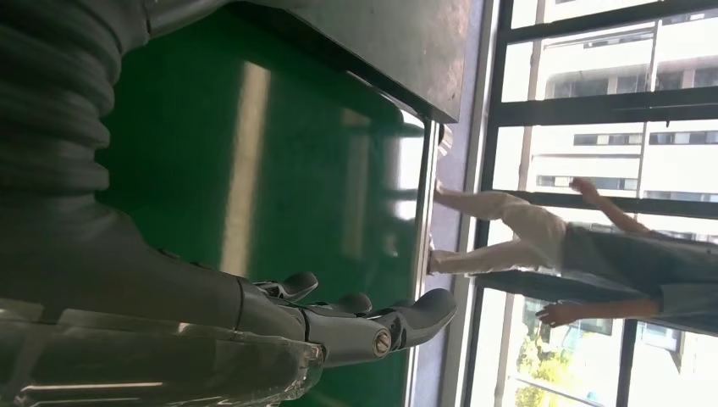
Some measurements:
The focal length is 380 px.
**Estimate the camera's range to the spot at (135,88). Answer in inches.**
13 inches.

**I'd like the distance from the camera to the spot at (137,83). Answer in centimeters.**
32 centimeters.

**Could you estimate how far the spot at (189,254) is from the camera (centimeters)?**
37 centimeters.

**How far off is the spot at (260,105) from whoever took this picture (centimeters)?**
42 centimeters.

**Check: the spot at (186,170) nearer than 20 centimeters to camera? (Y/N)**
N.

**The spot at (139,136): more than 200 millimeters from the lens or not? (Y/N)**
Y.

